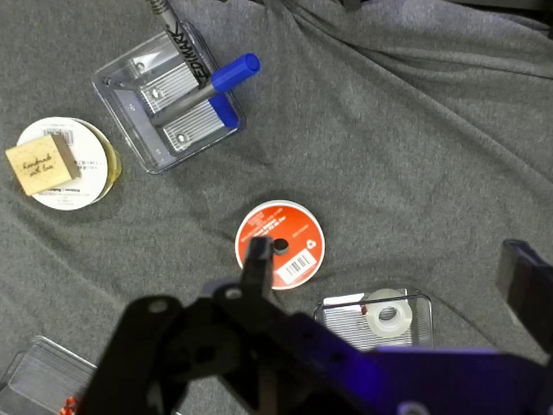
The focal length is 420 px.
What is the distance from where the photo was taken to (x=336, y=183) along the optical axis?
491 mm

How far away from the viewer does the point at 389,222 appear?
0.496 meters

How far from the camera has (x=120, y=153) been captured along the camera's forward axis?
19.47 inches

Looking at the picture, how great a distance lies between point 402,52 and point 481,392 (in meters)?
0.427

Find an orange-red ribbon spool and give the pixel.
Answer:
(279, 245)

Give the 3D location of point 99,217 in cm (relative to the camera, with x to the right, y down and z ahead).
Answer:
(-20.4, 1.1, 51.0)

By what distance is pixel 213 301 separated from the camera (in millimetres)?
118

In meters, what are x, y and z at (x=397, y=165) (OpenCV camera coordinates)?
(0.141, -0.049, 0.483)

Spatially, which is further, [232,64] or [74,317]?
[74,317]

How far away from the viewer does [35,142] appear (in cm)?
45.2

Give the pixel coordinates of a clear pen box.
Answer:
[168,98]

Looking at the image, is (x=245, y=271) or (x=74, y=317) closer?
(x=245, y=271)

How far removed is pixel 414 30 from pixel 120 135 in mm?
340

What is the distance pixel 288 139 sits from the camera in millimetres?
484

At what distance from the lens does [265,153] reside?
48.8cm

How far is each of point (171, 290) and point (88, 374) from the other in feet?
0.487

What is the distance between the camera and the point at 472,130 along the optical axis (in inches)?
18.30

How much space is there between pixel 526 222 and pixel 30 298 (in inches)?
23.75

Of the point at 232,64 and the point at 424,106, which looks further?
the point at 424,106
